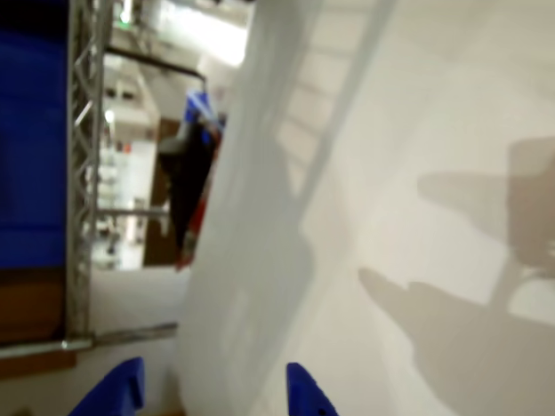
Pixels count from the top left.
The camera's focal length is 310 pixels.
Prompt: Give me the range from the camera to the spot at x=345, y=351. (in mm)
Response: 215mm.

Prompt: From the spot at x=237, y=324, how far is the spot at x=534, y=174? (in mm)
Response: 352mm.

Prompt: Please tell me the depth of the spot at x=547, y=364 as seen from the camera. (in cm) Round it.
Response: 11cm.

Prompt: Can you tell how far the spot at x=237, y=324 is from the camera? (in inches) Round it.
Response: 15in.

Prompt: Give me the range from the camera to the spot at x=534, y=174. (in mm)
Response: 119mm.

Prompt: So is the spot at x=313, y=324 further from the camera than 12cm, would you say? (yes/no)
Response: Yes.

